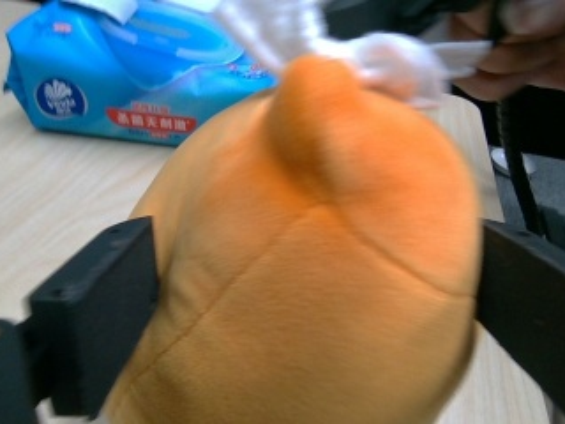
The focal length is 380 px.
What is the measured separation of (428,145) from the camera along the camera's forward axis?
0.077 meters

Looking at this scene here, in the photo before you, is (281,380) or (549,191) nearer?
(281,380)

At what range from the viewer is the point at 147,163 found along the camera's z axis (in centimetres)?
26.5

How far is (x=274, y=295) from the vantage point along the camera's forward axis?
71 mm

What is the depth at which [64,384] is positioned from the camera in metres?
0.060

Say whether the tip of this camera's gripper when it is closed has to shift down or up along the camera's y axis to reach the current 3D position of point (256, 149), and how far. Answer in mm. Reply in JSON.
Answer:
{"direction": "up", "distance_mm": 20}

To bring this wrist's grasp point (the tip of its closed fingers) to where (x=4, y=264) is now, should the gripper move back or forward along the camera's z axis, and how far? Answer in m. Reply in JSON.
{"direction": "forward", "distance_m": 0.080}

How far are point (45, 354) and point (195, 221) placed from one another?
1.35 inches

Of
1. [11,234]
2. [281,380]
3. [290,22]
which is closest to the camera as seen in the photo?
[281,380]

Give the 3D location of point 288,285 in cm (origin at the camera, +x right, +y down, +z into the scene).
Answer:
(0.1, 1.3, 7.1)

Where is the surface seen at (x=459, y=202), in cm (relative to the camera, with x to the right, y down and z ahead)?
(3.6, -0.2, 7.9)

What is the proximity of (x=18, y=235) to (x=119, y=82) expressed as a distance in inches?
4.40

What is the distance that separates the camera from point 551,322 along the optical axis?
0.230 feet

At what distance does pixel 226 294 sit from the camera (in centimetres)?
7.3

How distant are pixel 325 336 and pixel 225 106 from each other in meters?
0.210

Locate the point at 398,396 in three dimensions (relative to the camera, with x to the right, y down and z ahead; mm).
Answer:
(22, 35, 73)

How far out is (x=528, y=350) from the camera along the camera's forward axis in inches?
2.95

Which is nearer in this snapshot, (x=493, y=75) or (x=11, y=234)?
(x=493, y=75)

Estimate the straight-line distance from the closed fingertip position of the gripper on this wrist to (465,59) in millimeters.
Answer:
72

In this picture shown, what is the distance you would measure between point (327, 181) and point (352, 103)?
16 mm

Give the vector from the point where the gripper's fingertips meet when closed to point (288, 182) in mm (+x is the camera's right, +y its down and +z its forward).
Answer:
(-7, -13, -41)

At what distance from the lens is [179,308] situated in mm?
78

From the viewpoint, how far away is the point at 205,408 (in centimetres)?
7.4

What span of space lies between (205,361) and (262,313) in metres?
0.015

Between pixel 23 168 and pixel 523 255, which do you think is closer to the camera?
pixel 523 255

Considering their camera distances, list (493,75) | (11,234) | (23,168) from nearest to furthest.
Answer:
(493,75) < (11,234) < (23,168)
